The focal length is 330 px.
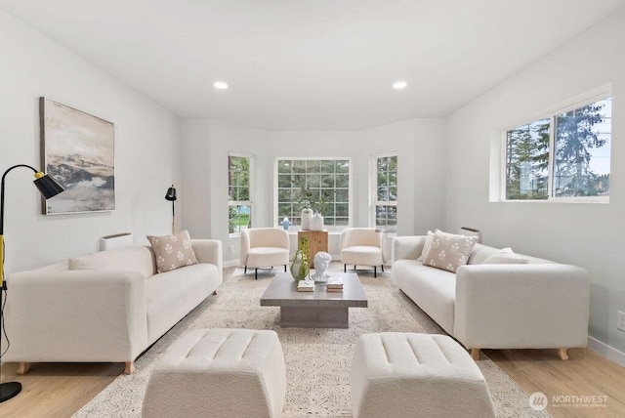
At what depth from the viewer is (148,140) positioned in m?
4.39

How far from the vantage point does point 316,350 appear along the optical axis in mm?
2553

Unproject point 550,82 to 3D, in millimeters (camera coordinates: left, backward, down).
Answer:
(-2154, -2982, -1145)

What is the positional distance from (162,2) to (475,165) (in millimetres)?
3957

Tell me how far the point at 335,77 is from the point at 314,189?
3.08m

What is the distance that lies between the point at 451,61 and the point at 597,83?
114cm

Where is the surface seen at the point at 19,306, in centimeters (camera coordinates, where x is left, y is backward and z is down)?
(187, -210, 62)

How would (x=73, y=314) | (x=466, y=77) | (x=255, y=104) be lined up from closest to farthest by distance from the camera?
(x=73, y=314) < (x=466, y=77) < (x=255, y=104)

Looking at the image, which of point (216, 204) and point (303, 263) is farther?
point (216, 204)

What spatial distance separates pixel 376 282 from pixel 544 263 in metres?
2.29

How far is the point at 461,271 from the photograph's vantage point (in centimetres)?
238

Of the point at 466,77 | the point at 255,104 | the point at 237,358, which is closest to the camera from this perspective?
the point at 237,358

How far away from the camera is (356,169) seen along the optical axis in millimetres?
6324

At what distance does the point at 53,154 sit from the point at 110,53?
1.05m

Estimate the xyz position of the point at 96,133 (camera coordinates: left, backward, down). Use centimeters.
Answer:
(214, -325, -75)

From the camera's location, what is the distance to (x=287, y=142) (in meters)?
6.32

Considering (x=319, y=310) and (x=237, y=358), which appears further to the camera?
(x=319, y=310)

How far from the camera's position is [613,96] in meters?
2.40

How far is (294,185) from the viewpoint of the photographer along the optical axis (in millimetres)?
6457

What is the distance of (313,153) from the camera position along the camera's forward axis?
20.8 ft

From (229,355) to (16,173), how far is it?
2.21 metres

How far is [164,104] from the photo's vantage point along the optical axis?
4.61 metres

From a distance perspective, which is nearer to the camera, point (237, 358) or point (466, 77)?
point (237, 358)
